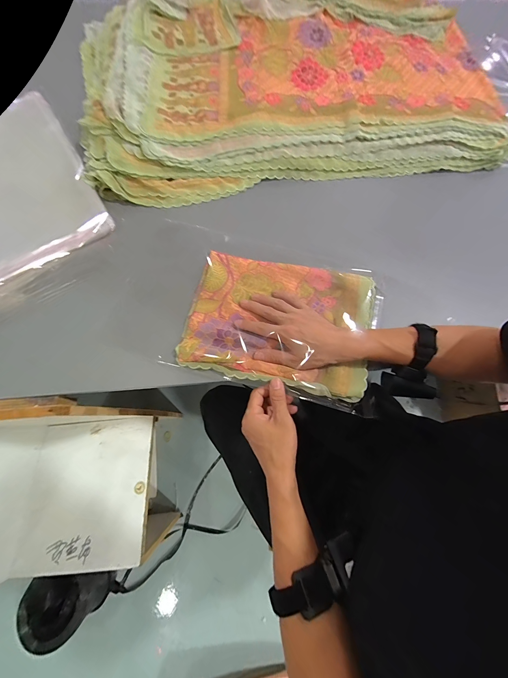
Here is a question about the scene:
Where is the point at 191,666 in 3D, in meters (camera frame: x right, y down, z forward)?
(-0.186, 0.976, 0.862)

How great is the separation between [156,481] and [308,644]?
0.87 metres

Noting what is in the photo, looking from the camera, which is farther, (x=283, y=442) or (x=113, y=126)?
(x=113, y=126)

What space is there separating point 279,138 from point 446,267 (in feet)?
1.67

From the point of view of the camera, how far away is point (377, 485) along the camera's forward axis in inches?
16.26

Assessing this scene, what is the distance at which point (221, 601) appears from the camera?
95.1 cm

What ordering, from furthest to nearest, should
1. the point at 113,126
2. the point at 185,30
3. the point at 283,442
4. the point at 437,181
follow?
the point at 185,30 → the point at 437,181 → the point at 113,126 → the point at 283,442

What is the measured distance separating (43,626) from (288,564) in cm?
91.0

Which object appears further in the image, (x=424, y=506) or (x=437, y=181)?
(x=437, y=181)

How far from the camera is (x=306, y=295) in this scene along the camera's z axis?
17.78 inches

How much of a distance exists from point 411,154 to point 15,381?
95.7 cm

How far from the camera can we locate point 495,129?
20.71 inches

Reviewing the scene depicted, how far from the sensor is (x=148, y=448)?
29.09 inches

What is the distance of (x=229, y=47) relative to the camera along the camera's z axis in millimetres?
582

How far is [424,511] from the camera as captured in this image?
366 mm

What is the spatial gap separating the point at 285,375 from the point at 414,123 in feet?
2.02

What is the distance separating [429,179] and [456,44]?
46.3 cm

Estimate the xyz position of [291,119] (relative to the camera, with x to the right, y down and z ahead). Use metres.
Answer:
(0.081, -0.472, 0.509)

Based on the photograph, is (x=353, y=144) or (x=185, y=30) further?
(x=185, y=30)

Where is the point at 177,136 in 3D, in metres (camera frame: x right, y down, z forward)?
(-0.156, -0.415, 0.494)

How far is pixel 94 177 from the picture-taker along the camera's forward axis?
0.47 m

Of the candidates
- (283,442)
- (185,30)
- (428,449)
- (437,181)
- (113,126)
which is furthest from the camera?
(185,30)

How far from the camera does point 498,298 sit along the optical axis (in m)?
0.61
